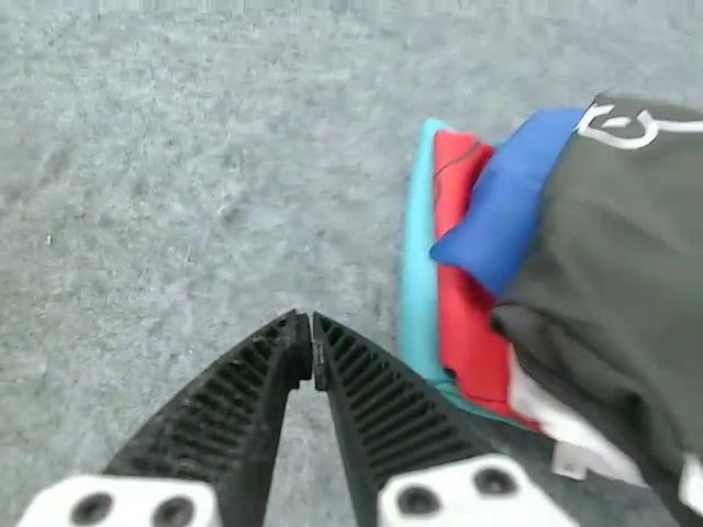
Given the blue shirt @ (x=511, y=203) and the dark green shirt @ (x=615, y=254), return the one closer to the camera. It's the dark green shirt.
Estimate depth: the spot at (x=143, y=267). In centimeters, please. About 22.6 cm from the camera.
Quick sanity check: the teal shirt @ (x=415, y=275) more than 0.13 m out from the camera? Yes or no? Yes.
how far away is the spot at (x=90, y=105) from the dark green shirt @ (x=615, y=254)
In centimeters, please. About 24.3 cm, straight-line.
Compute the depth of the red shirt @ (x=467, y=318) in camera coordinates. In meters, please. About 0.204 m from the camera.
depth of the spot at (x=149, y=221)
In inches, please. It's 9.2 in away.
